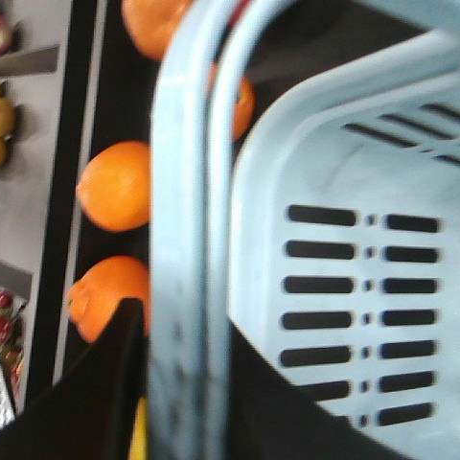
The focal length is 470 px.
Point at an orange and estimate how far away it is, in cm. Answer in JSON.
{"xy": [112, 191], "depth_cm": 46.8}
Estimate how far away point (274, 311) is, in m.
0.210
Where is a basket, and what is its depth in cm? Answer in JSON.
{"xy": [337, 243], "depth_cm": 23.0}
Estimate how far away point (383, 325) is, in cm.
25.3
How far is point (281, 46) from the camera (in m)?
0.401
